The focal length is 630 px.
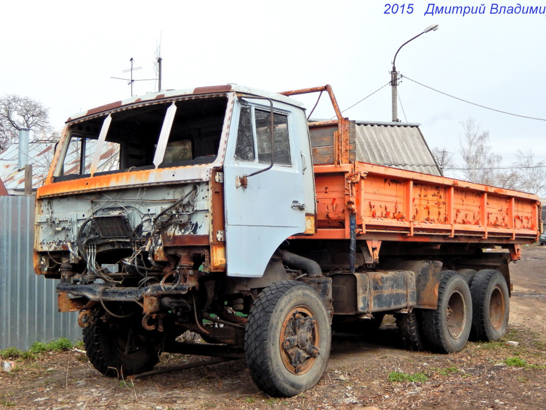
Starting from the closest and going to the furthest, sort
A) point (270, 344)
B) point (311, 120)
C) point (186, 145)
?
1. point (270, 344)
2. point (186, 145)
3. point (311, 120)

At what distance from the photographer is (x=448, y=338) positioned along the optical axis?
828 centimetres

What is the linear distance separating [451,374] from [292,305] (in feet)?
7.37

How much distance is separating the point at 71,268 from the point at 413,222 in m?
3.97

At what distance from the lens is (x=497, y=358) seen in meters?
7.91

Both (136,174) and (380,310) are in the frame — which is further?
(380,310)

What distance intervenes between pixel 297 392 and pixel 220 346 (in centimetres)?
105

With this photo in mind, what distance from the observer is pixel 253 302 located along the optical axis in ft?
18.5

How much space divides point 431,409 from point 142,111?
3747 millimetres

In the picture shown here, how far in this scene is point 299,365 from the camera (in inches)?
224

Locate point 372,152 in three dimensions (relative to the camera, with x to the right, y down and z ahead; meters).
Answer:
(2.17, -1.14, 13.80)

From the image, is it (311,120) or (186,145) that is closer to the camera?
(186,145)

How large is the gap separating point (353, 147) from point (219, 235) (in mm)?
2383

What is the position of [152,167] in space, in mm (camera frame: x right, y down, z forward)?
(-1065, -334, 5579)

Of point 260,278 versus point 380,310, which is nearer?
point 260,278

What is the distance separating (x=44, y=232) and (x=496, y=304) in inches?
280

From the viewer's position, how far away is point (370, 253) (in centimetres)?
697

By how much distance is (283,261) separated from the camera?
6.34 m

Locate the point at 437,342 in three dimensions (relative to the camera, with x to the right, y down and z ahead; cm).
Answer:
(211, 176, 814)

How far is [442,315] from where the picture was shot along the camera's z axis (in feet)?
26.7

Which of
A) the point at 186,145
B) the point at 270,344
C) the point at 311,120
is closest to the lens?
the point at 270,344

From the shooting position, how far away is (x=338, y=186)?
677 cm

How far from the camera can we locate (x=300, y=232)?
6.09 m
